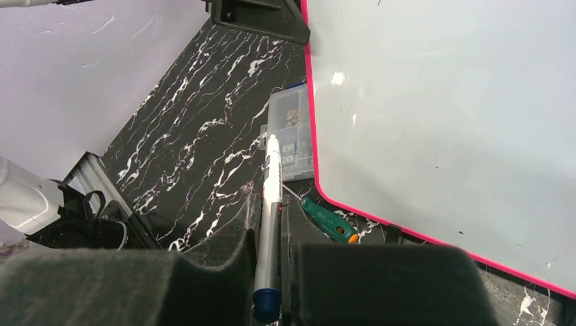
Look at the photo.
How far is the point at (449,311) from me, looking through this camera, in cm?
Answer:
3.0
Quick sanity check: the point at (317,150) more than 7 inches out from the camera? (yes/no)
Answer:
Yes.
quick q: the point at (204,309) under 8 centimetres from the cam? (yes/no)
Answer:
Yes.
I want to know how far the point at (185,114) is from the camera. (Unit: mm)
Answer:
602
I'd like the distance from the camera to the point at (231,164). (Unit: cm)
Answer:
48.8
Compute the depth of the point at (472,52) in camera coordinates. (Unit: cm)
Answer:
18.6
